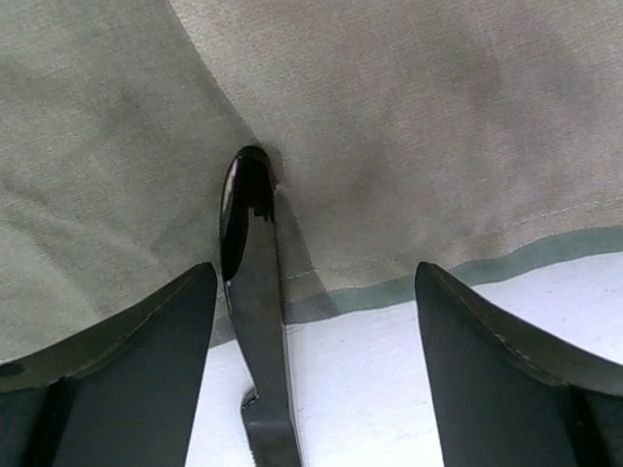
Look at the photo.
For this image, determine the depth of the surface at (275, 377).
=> ~0.180 m
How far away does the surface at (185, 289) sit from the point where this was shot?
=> ~0.118 m
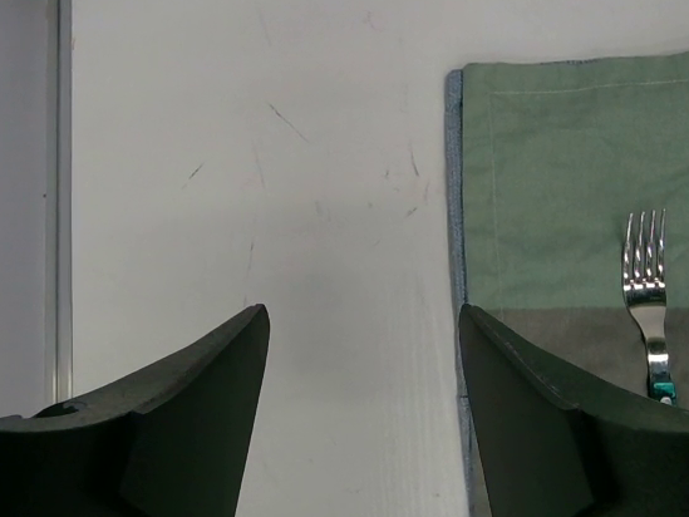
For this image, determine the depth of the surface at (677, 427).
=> ~0.058 m
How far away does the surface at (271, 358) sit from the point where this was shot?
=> ~0.338 m
